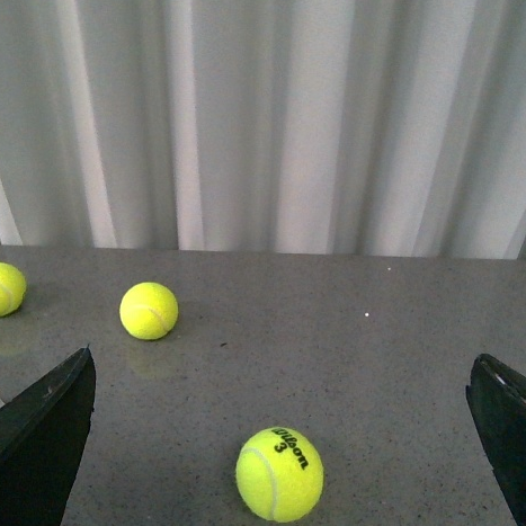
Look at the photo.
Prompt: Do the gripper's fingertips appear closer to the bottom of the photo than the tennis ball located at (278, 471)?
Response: Nope.

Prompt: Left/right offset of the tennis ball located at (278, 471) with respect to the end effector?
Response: That's 0.021 metres right.

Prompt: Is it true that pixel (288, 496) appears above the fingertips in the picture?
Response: Nope.

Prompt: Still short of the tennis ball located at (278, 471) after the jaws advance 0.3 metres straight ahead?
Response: Nope

